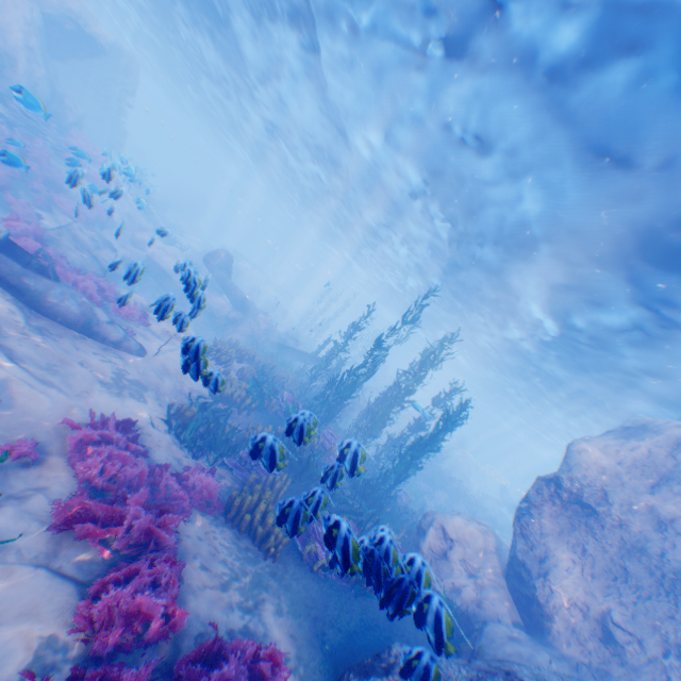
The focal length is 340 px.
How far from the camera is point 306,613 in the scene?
5.93 metres

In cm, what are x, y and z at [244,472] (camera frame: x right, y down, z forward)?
(-252, 347, 891)

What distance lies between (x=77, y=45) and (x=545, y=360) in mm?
36000

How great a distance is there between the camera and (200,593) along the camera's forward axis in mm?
4938

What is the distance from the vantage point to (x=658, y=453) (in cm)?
1033

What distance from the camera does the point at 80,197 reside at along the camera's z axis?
60.9ft

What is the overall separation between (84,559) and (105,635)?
47.2 inches

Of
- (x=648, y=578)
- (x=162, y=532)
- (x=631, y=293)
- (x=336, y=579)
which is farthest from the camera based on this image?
(x=631, y=293)

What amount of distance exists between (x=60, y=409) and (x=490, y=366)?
3661cm

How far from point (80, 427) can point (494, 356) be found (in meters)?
32.1

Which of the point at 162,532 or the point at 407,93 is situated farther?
the point at 407,93

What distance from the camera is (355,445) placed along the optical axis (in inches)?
254

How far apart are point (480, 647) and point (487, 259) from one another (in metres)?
15.8

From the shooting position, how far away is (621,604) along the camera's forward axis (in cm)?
838

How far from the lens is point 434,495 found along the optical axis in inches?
893

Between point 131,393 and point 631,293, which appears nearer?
point 131,393

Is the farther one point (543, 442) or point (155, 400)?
point (543, 442)

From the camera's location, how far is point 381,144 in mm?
16391

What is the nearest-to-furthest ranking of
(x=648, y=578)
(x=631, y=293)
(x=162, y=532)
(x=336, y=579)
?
(x=162, y=532)
(x=336, y=579)
(x=648, y=578)
(x=631, y=293)

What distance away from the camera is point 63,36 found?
2005cm

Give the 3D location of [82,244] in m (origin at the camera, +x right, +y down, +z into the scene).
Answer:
(-9.81, -3.66, 12.95)

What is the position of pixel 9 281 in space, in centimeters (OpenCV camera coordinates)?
(-793, -141, 815)

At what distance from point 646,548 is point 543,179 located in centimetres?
1087
